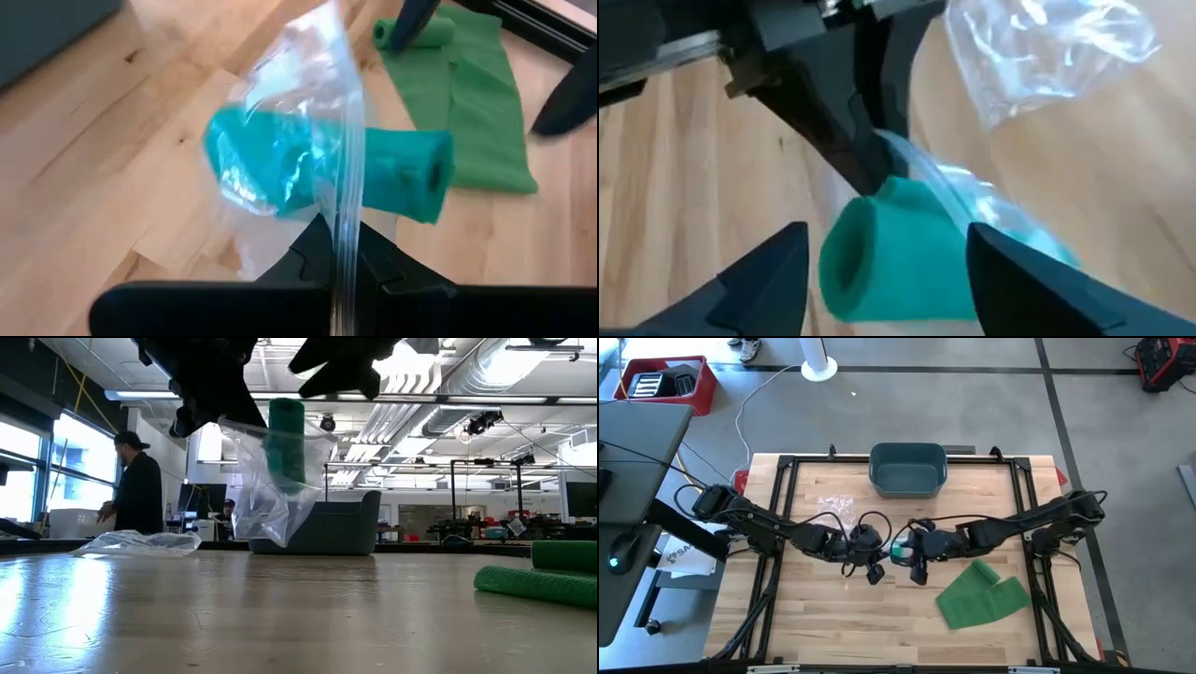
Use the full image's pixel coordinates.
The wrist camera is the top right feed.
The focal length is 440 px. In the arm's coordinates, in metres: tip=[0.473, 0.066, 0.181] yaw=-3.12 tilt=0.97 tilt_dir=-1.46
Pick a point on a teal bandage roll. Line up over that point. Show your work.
Teal bandage roll: pixel (891, 257)
Going straight down, the gripper lands at: (897, 284)
Offset right in the picture: about -0.001 m
Offset up in the picture: about 0.007 m
Picture right, in the arm's axes = (cos(yaw), sin(yaw)) = (cos(-3.12), sin(-3.12)) = (-1.000, -0.022)
Picture up, in the arm's axes = (-sin(yaw), cos(yaw)) = (0.022, -1.000)
Move = offset right * picture right + offset up * picture up = -0.001 * (-1.000, -0.022) + 0.007 * (0.022, -1.000) = (0.001, -0.007) m
New position = tip + move = (0.473, 0.066) + (0.001, -0.007) = (0.474, 0.059) m
Length of the move = sqrt(0.001^2 + (-0.007)^2) = 0.007 m
Lined up to begin with (within 0.02 m)? 0.007 < 0.02, so yes
